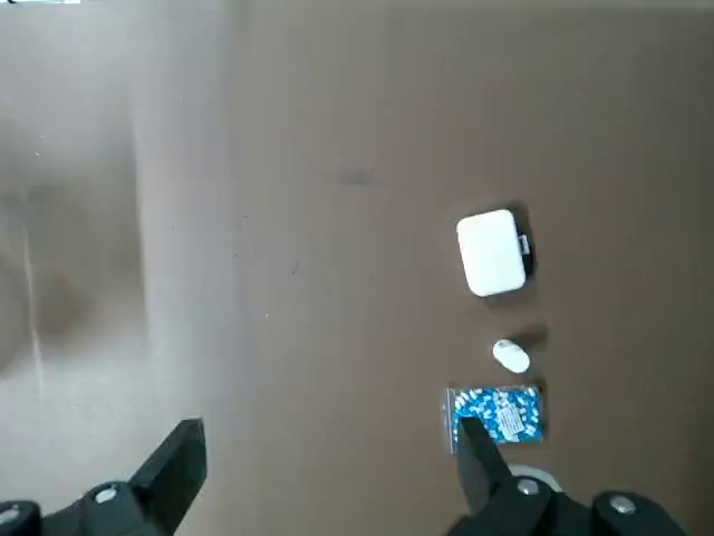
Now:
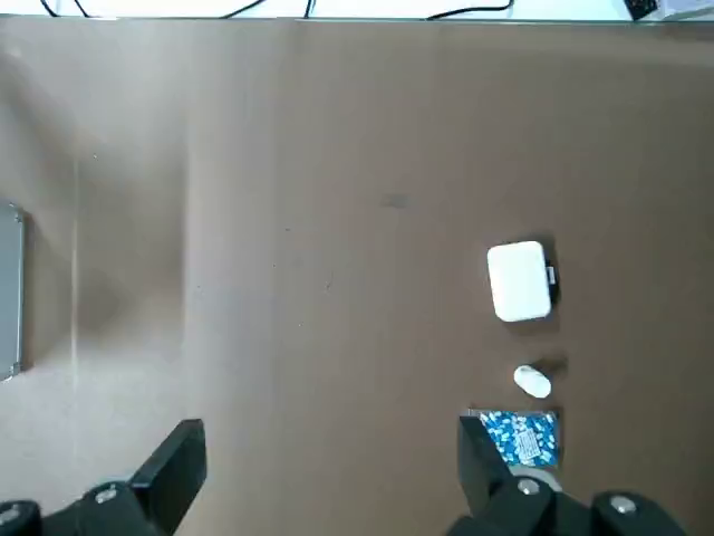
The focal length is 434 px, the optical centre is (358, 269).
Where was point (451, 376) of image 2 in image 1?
[427, 357]
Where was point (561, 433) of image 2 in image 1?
[545, 407]
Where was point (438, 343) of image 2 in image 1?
[412, 323]
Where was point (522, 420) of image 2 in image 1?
[504, 395]
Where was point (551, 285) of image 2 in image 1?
[525, 255]
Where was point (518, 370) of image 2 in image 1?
[496, 345]
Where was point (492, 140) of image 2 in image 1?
[453, 106]
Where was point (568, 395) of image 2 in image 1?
[549, 368]
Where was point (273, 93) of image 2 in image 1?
[218, 74]
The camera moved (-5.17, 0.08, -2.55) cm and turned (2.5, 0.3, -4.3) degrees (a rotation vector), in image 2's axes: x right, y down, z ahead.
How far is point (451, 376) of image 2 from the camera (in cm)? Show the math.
Same point in image 1: (427, 357)
Lens distortion: small
With the camera's turn undone = (427, 357) rotated by (-2.5, -0.3, 4.3) degrees = (418, 382)
Parallax in x = 418 - 451 = -33 px
Pixels from centre = 418 - 358 = 60 px
Depth = (focal length * move right - pixels from centre * move ahead) / parallax = (434 * (-5.17) - 60 * (-2.55)) / (-33) = (-2243.78 - (-153)) / (-33) = -2090.78 / (-33) = 63.4 cm
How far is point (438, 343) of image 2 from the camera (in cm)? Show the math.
Same point in image 1: (412, 323)
Lens distortion: small
With the camera's turn undone = (412, 323) rotated by (-2.5, -0.3, 4.3) degrees = (405, 346)
Parallax in x = 405 - 438 = -33 px
Pixels from centre = 405 - 358 = 47 px
Depth = (focal length * move right - pixels from centre * move ahead) / parallax = (434 * (-5.17) - 47 * (-2.55)) / (-33) = (-2243.78 - (-119.85)) / (-33) = -2123.93 / (-33) = 64.4 cm
